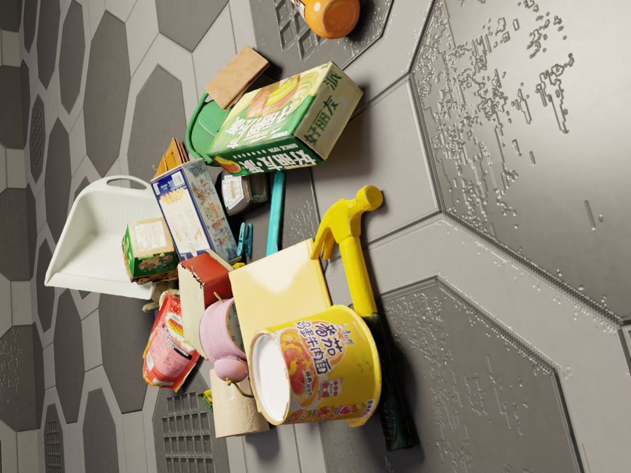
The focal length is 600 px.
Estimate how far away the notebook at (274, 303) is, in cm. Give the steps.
Edge pixels: (237, 314), (324, 278)
Real size: about 13.0 cm
Size in the image = sqrt((324 - 237)^2 + (314 - 278)^2) = 94 px
Distance from the camera = focal length * real size / size in the image = 600 * 13.0 / 94 = 83.0 cm
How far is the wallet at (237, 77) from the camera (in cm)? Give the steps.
Edge pixels: (259, 53), (214, 100)
Real size: about 10.3 cm
Size in the image = sqrt((259 - 214)^2 + (100 - 53)^2) = 65 px
Distance from the camera = focal length * real size / size in the image = 600 * 10.3 / 65 = 95.1 cm
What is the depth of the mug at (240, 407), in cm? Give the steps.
Edge pixels: (215, 372), (215, 436)
Real size: about 10.2 cm
Size in the image = 436 - 372 = 64 px
Distance from the camera = focal length * real size / size in the image = 600 * 10.2 / 64 = 95.6 cm
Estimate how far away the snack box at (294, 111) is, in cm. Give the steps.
Edge pixels: (206, 152), (362, 94)
Real size: about 22.6 cm
Size in the image = sqrt((362 - 206)^2 + (152 - 94)^2) = 166 px
Distance from the camera = focal length * real size / size in the image = 600 * 22.6 / 166 = 81.7 cm
